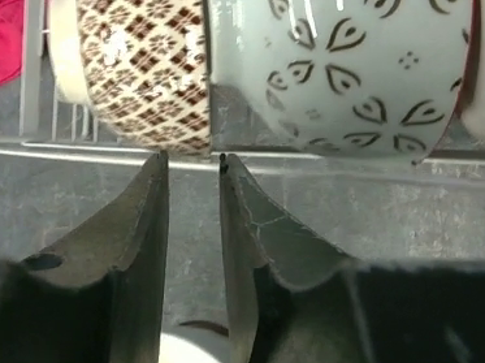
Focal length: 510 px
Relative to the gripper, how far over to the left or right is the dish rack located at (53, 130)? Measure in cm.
Left by 12.3cm.
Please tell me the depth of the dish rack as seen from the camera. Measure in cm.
Around 43.6cm.
